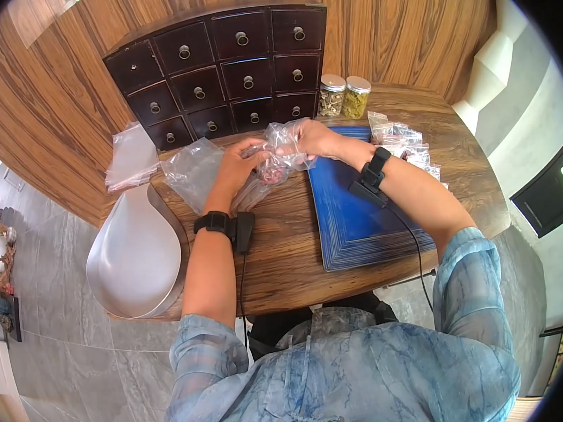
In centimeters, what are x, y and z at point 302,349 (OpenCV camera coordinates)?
(3.5, 20.5, 27.3)

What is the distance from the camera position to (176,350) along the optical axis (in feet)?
0.730

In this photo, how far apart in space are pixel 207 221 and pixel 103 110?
0.639 metres

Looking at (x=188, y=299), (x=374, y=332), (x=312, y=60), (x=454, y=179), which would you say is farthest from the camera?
(x=454, y=179)

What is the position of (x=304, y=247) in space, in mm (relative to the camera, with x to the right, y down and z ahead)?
(42, 66, 387)

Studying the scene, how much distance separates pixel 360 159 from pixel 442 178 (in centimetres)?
32.1

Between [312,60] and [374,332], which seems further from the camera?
[312,60]

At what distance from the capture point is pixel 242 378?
20.9cm

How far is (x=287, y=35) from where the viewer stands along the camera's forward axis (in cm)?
28.6

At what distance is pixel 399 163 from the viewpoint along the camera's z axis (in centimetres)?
27.9

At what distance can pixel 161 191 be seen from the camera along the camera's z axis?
433 millimetres

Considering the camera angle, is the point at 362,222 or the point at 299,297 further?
the point at 362,222

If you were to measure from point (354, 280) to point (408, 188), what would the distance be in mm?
187

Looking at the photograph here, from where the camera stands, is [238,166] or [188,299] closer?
[188,299]

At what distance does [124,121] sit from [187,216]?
20.46 inches

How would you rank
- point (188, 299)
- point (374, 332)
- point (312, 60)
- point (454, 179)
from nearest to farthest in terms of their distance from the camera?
point (374, 332) < point (188, 299) < point (312, 60) < point (454, 179)

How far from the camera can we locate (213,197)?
35.7 centimetres

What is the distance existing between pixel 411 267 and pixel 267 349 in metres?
0.357

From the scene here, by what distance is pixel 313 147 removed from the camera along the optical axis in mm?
348

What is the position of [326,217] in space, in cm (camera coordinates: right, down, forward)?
(8.1, 1.1, 38.3)

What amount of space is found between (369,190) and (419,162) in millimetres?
177

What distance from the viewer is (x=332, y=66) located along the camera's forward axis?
0.616 meters

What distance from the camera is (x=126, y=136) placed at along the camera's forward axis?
0.491 metres
